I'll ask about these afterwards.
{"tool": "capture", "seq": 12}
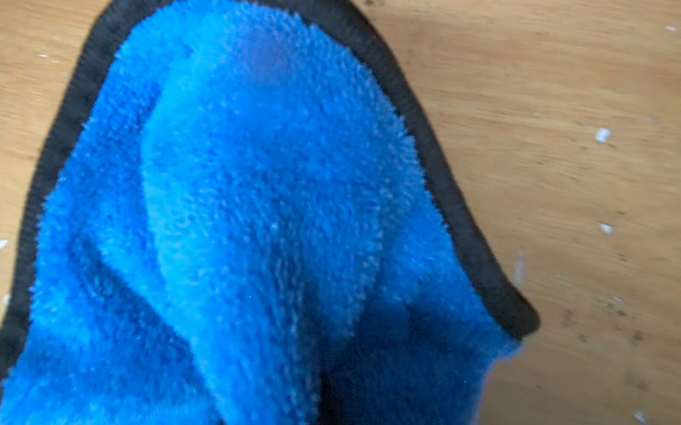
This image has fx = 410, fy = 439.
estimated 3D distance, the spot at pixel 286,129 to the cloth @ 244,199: 1.8 centimetres
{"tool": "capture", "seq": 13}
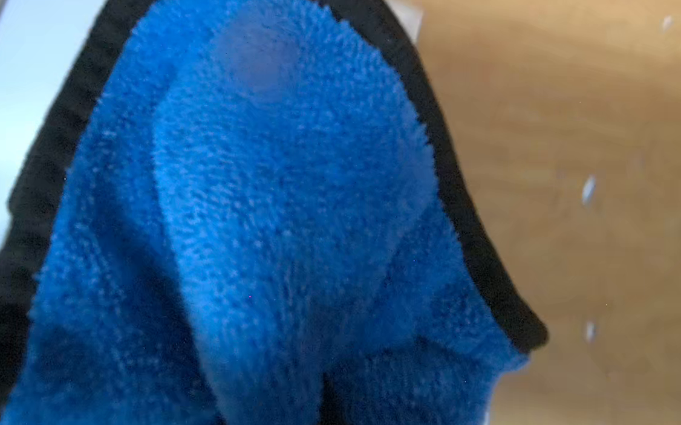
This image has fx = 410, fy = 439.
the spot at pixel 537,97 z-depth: 16.0 centimetres
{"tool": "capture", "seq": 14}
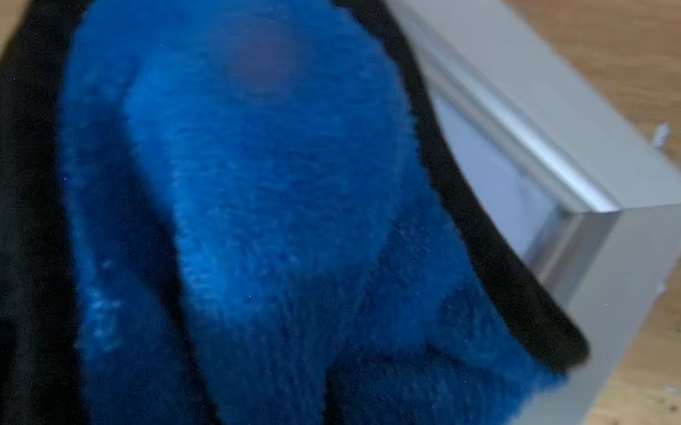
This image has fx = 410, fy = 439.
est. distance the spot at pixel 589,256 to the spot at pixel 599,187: 2.0 centimetres
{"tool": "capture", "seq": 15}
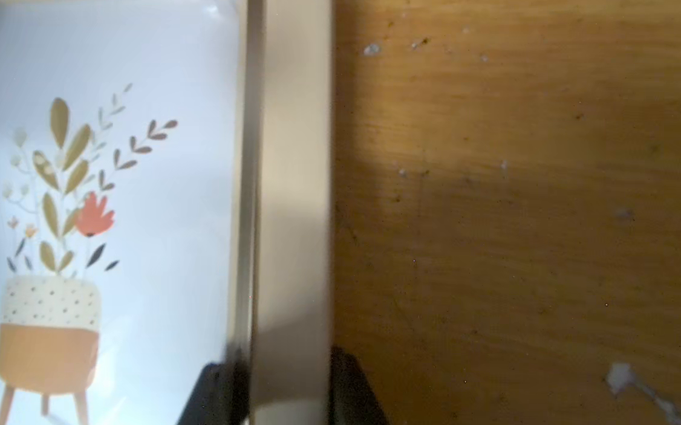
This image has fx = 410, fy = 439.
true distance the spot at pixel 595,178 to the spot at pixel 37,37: 15.2 centimetres
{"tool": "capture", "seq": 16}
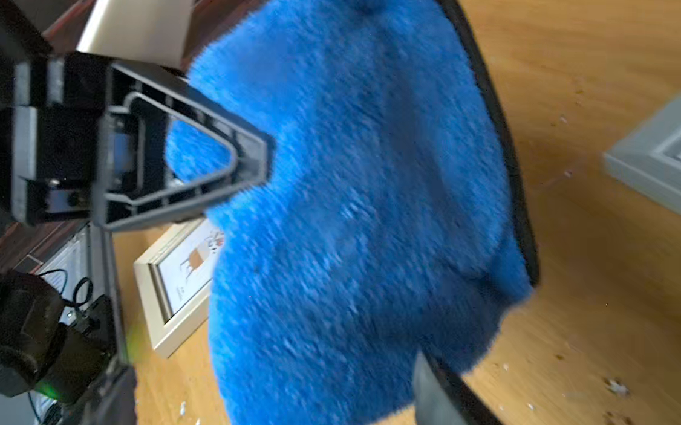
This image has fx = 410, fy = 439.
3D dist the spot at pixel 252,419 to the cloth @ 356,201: 7.0 centimetres
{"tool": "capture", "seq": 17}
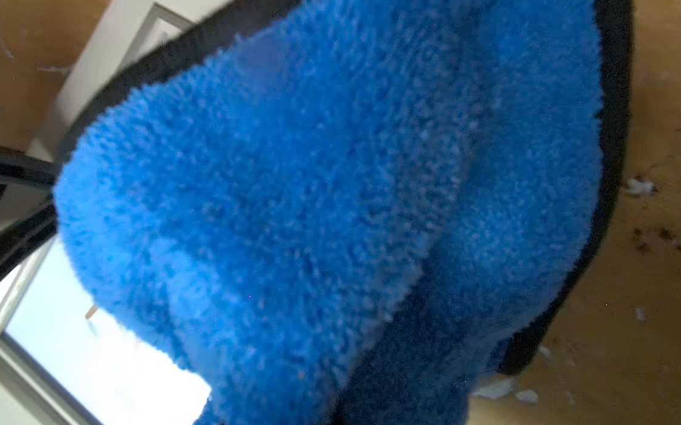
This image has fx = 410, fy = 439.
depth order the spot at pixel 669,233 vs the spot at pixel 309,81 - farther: The spot at pixel 669,233
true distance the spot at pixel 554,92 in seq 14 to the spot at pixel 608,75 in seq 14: 2.9 centimetres
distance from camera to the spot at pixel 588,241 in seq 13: 16.5 centimetres
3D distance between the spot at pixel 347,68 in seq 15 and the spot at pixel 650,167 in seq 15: 7.3 centimetres
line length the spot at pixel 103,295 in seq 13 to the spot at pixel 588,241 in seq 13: 15.8 centimetres
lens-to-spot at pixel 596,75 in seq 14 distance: 14.7 centimetres
